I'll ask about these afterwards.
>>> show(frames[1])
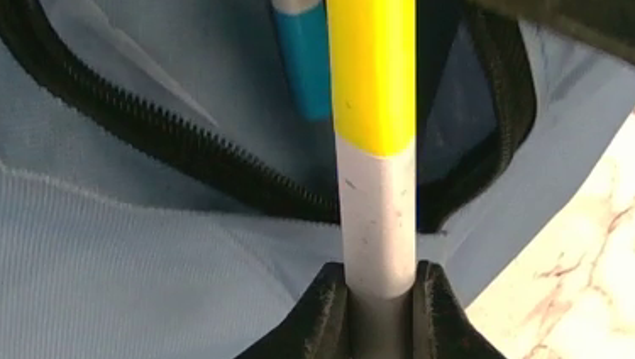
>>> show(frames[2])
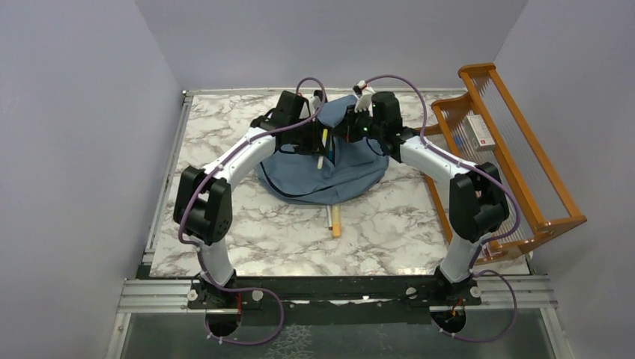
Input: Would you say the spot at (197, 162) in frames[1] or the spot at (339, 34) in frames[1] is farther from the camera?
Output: The spot at (197, 162) in frames[1]
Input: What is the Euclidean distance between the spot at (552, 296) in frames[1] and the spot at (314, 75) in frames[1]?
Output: 22.1 cm
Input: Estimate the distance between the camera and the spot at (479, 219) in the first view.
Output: 26.4 cm
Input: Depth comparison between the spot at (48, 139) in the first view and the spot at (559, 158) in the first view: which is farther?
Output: The spot at (559, 158) in the first view
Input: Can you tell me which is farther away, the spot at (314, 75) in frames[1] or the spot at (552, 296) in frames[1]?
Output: The spot at (552, 296) in frames[1]
